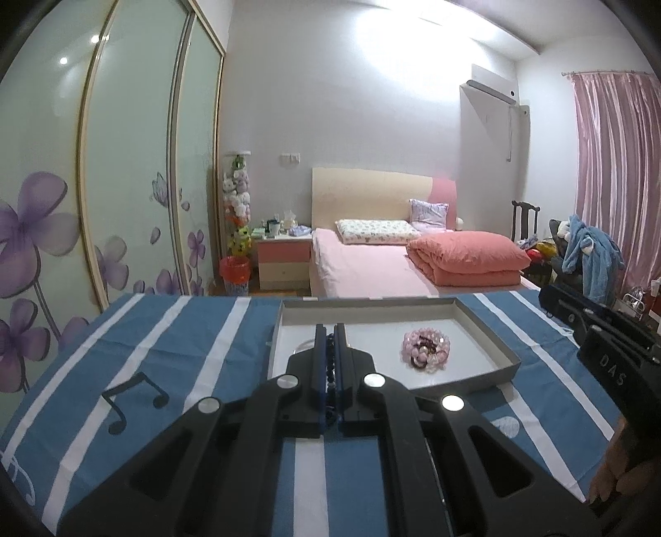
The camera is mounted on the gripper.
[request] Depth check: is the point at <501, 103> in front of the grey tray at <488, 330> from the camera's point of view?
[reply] nope
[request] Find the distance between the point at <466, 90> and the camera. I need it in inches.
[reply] 79 inches
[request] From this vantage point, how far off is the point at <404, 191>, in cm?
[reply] 227 centimetres
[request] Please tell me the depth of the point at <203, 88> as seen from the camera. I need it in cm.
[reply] 143 centimetres
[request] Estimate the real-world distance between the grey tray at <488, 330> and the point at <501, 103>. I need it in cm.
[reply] 334 centimetres
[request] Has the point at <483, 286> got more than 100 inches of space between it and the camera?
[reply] nope
